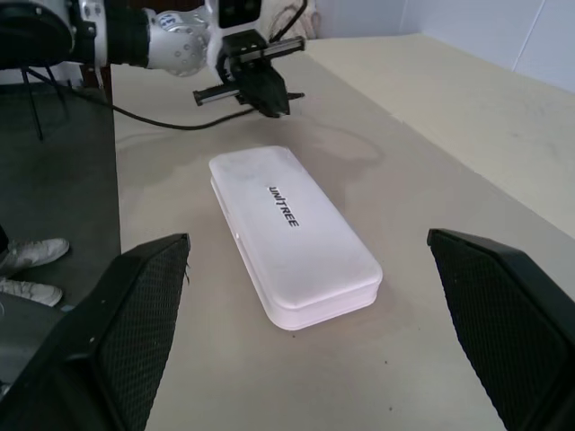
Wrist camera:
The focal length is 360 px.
**Can you measure point (190,41) to point (161,136) (cm)?**
12.0 cm.

**Can you measure point (560,231) to point (51,244) (cm)?**
136.6 cm.

**Can you measure point (208,194) to point (538,37) (cm)?**
66.8 cm.

**Work out how far point (560,231) is from the camera's viewpoint. Give it in cm.**
33.3 cm.

**What's the range from the camera to point (190,41) (cm)?**
36.8 cm.

**I need to know which is nearer the camera, point (51,244) or point (161,136).**
Point (161,136).

**Which is closer to where the photo was taken from, point (538,37) or point (146,286)?**
Point (146,286).

**How far is point (208,194) from where the picture was taken (cm)?**
35.8 cm.

